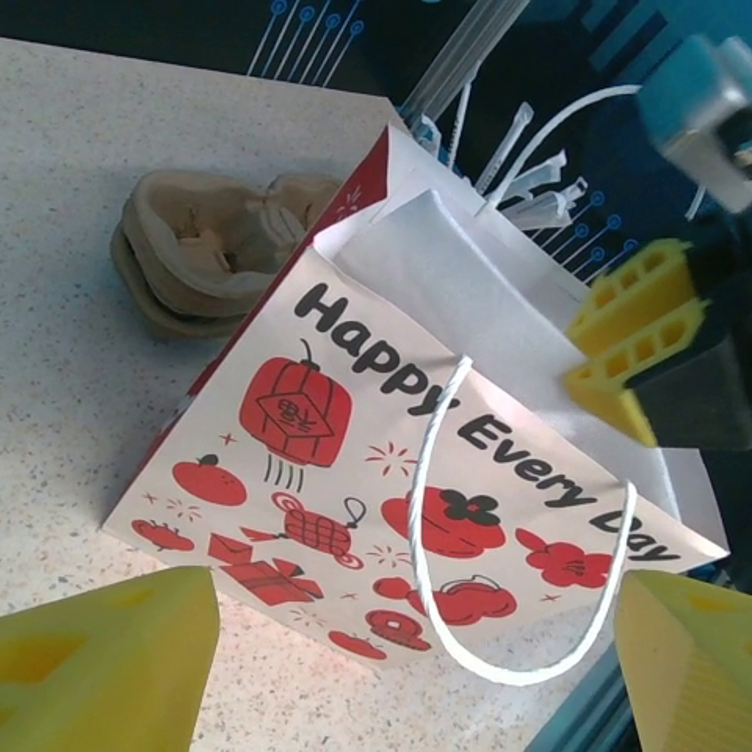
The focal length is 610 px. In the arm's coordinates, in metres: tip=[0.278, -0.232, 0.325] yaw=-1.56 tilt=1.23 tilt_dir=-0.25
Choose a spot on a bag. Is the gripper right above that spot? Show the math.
Bag: pixel (276, 481)
Where the gripper would land: below the picture
Gap right in the picture ≈ 0.037 m
Gap up in the picture ≈ 0.106 m
Picture right, in the arm's axes = (cos(yaw), sin(yaw)) = (cos(-1.56), sin(-1.56)) = (0.011, -1.000)
Picture up, in the arm's axes = (-sin(yaw), cos(yaw)) = (1.000, 0.011)
Move = gap right × picture right + gap up × picture up = 0.037 × (0.011, -1.000) + 0.106 × (1.000, 0.011) = (0.106, -0.036) m
Goal = tip + move = (0.278, -0.232) + (0.106, -0.036) = (0.384, -0.268) m
Distance to move = √(0.106² + (-0.036)²) = 0.112 m
Lined up (within 0.02 m)? 0.112 ≥ 0.02, so no
